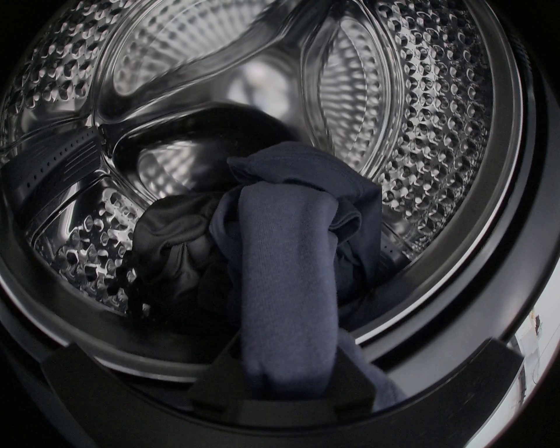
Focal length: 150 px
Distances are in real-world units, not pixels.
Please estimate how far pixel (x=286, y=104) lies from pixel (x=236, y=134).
Looks like 0.071 metres.
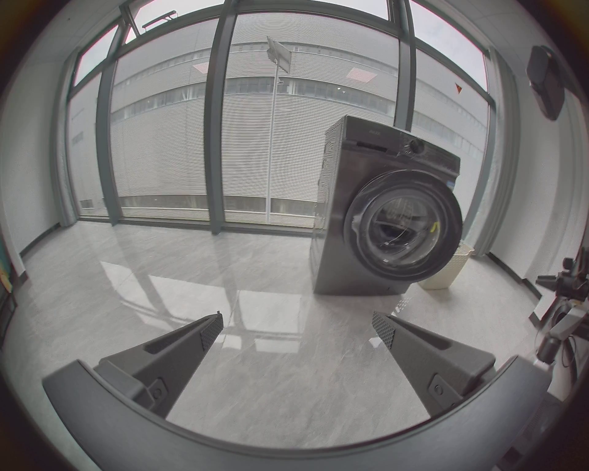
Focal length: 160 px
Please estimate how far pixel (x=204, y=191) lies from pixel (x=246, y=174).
Looks like 0.425 metres.
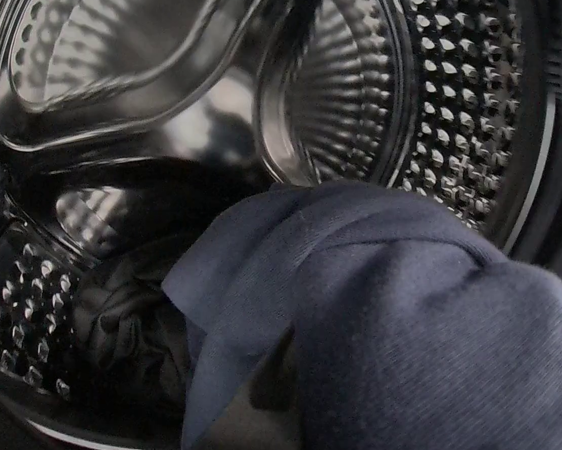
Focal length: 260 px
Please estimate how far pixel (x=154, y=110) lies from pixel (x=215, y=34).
Looks like 0.085 metres.
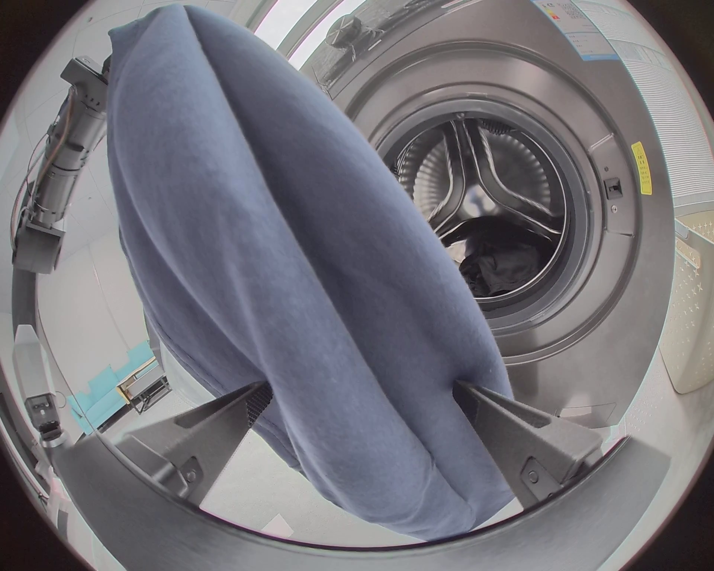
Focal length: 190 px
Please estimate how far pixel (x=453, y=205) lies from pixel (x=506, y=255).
Looks like 0.211 metres.
